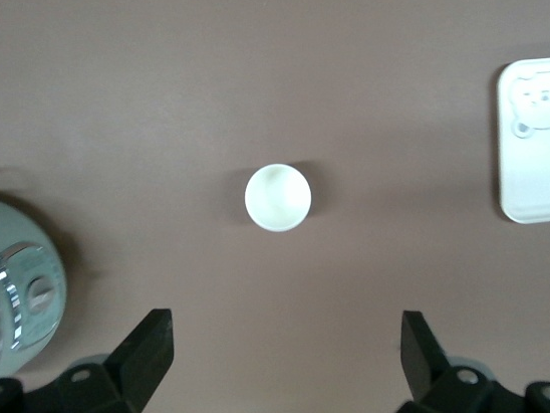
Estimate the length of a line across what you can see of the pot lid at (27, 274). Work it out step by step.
Physical size ≈ 17.6 cm
Edge pixels: (27, 217), (27, 362)
Size in pixels = 362 - 217 = 145 px
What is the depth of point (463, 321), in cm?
56.6
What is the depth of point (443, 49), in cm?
51.6
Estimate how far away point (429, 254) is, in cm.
55.1
